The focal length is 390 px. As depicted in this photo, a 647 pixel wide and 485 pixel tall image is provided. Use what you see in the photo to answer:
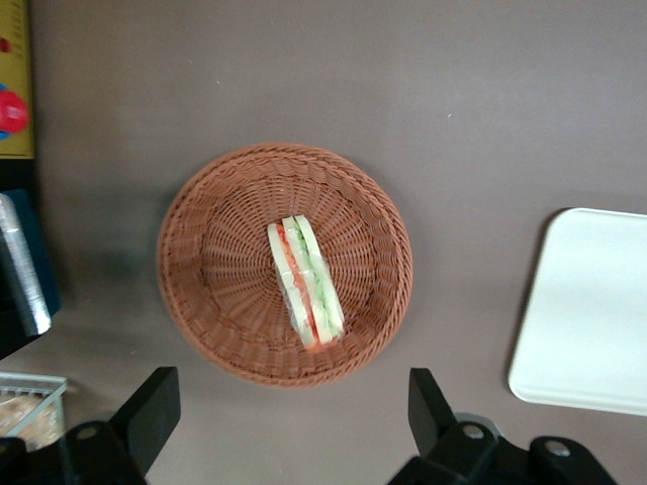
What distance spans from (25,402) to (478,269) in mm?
627

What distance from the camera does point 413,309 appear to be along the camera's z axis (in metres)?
0.507

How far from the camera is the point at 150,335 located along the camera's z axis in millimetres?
534

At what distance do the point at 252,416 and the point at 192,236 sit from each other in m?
0.276

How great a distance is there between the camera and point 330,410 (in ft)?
1.811

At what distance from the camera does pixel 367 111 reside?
446mm

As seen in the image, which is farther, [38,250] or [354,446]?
[354,446]

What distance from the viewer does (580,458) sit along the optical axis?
0.302 ft

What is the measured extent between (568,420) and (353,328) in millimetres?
334

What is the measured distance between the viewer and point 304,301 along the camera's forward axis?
400mm

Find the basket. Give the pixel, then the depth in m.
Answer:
(203, 216), 0.469 m

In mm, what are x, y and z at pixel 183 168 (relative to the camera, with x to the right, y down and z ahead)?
(-173, -96, 473)

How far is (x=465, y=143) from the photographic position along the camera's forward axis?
1.477 ft

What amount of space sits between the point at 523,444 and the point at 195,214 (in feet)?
1.776

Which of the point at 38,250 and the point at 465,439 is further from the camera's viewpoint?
the point at 38,250

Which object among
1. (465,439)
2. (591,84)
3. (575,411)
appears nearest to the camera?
(465,439)

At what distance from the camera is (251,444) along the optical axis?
573 millimetres

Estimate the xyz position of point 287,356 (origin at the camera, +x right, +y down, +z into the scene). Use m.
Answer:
(-0.049, 0.138, 0.500)
